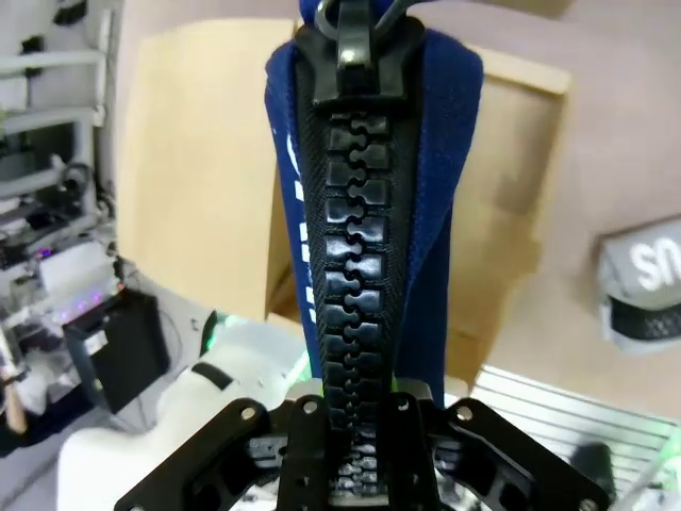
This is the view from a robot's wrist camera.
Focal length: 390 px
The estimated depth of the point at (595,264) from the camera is 28.5 centimeters.
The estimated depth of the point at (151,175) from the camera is 32.4 centimeters.
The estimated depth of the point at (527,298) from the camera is 32.1 centimeters.
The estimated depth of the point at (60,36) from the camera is 152.8 centimeters.
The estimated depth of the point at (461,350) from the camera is 32.7 centimeters.
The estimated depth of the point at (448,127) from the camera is 8.6 centimeters.
